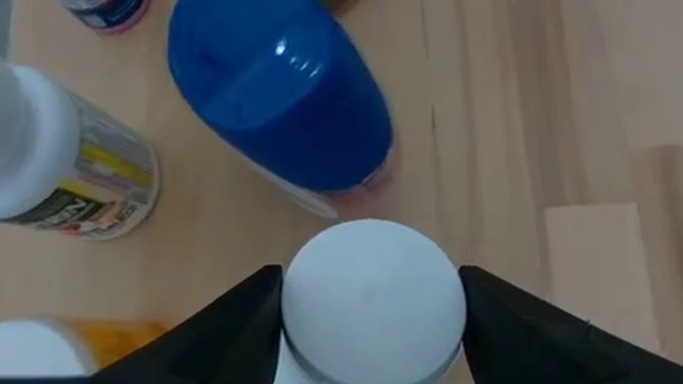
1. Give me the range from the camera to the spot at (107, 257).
8 in or so.
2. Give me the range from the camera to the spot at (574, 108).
9 in or so.
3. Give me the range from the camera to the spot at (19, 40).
9 in or so.
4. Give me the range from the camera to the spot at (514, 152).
9 in or so.
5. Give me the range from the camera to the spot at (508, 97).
9 in or so.
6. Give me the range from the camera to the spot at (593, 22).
10 in or so.
